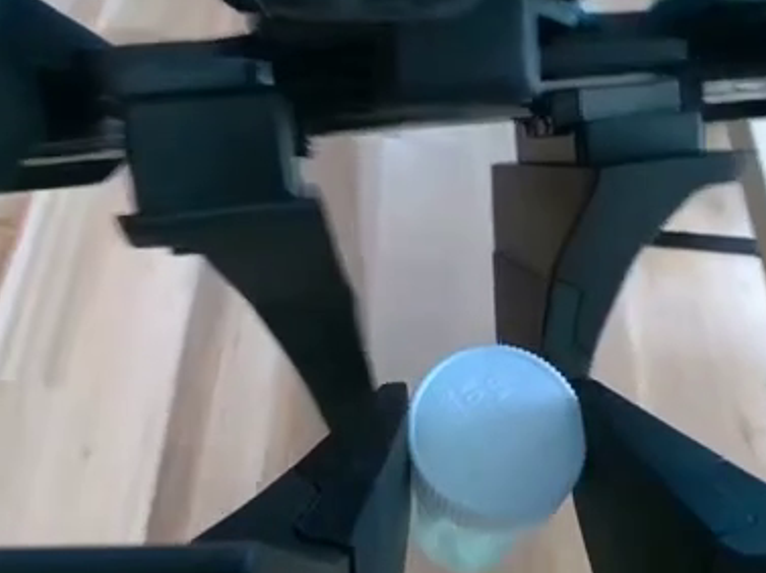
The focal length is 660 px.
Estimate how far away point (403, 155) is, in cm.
38.1
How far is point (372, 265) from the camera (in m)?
0.344
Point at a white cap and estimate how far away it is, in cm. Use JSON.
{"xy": [496, 437], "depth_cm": 9.2}
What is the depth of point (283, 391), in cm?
30.6
